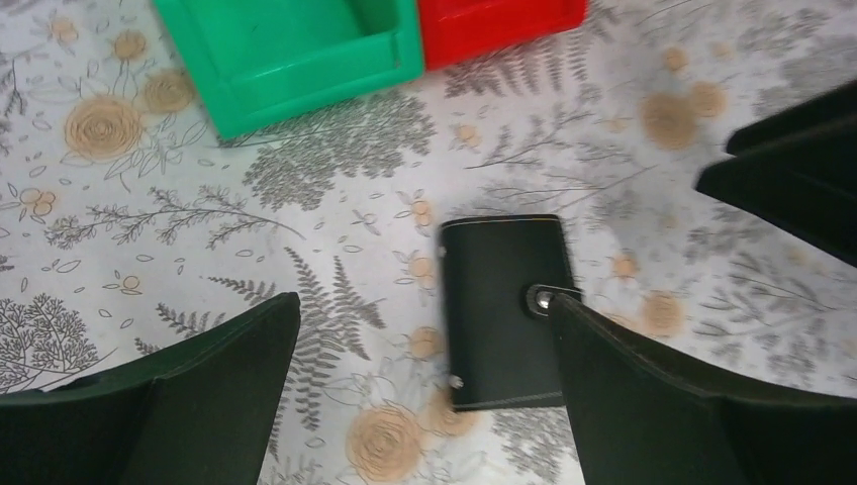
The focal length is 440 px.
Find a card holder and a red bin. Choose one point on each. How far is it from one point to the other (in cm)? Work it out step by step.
Card holder: pixel (504, 255), depth ≈ 24.8 cm
Red bin: pixel (471, 27), depth ≈ 25.4 cm
Offset in the image plane ≈ 13.5 cm
Depth offset = 25.4 − 24.8 = 0.6 cm
Total distance = √(offset in the image plane² + depth offset²) = √(13.5² + 0.6²) = 13.5 cm
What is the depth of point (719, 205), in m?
0.303
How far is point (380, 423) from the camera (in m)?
0.233
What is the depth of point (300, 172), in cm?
25.9
